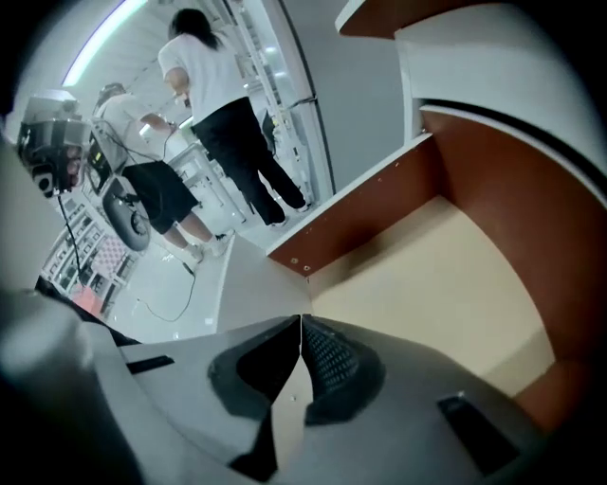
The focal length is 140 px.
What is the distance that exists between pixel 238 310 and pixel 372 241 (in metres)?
0.211

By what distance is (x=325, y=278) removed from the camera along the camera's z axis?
0.248m

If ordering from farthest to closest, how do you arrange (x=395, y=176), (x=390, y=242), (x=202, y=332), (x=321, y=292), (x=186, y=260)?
1. (x=186, y=260)
2. (x=202, y=332)
3. (x=321, y=292)
4. (x=390, y=242)
5. (x=395, y=176)

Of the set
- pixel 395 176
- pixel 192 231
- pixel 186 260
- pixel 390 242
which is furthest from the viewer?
pixel 186 260

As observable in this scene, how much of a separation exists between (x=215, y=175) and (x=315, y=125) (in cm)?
94.0

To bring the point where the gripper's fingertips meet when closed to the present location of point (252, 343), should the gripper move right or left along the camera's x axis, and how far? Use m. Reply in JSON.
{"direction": "left", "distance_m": 0.018}

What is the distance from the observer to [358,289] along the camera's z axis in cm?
20.3

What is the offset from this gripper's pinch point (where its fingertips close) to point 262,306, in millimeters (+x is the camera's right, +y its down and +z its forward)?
(-40, 23, 54)

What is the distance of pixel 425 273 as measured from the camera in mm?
155

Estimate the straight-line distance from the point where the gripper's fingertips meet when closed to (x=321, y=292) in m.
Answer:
0.145

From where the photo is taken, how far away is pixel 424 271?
0.513 feet

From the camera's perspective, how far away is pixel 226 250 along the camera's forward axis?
110.5 cm

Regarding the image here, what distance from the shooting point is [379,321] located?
6.50 inches

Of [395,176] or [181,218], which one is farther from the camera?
[181,218]

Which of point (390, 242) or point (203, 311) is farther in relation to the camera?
point (203, 311)

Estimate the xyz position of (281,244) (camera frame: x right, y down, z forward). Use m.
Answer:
(-0.029, 0.003, 0.204)

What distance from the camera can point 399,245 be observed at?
0.190m

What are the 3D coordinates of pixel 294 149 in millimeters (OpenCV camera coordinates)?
(-46, -632, 876)

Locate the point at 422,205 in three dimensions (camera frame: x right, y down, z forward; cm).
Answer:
(18.9, -5.8, 18.3)

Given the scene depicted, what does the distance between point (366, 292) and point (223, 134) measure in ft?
2.797

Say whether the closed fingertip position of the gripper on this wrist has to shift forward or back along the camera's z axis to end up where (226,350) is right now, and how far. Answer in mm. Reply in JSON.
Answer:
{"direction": "back", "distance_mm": 52}

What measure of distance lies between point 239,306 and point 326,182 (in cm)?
53.2

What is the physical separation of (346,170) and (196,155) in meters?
1.016

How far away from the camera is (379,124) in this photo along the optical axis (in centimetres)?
38.7

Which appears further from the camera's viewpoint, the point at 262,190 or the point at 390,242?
the point at 262,190

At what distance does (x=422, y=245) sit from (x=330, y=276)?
0.152 meters

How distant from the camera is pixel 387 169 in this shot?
14.1 cm
